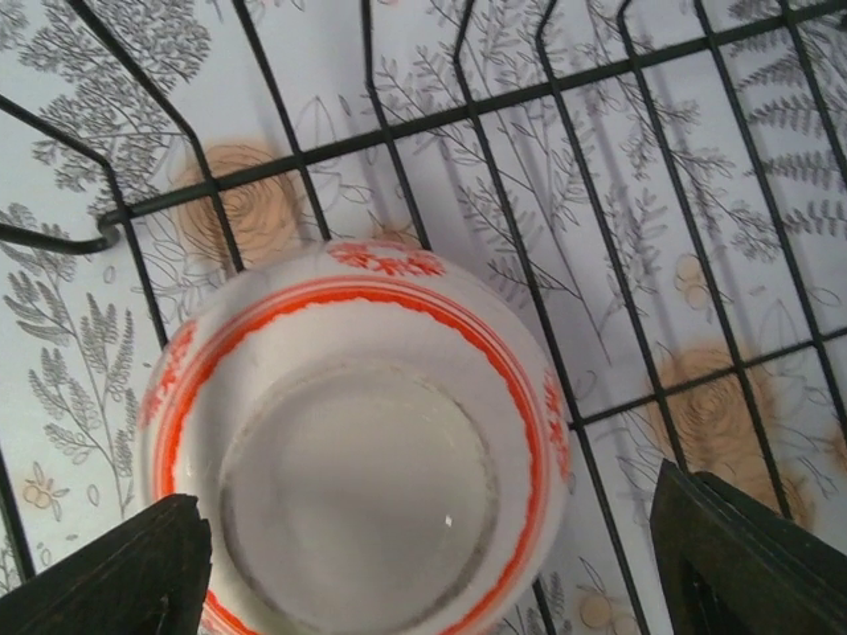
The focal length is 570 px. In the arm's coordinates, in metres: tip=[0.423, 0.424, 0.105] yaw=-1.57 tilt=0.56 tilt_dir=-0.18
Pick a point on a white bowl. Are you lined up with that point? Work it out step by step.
White bowl: pixel (354, 423)
Where the gripper would land: (425, 516)
Error right in the image ≈ -0.012 m
Error up in the image ≈ 0.016 m
Image right, in the arm's axes = (cos(yaw), sin(yaw)) = (cos(-1.57), sin(-1.57)) = (0.001, -1.000)
Image up, in the arm's axes = (-sin(yaw), cos(yaw)) = (1.000, 0.001)
Move = error right × image right + error up × image up = -0.012 × (0.001, -1.000) + 0.016 × (1.000, 0.001) = (0.016, 0.012) m
New position = tip + move = (0.423, 0.424) + (0.016, 0.012) = (0.439, 0.436) m
Distance to move = √(0.016² + 0.012²) = 0.02000 m
Lined up (within 0.02 m)? 0.02000 ≥ 0.02, so no
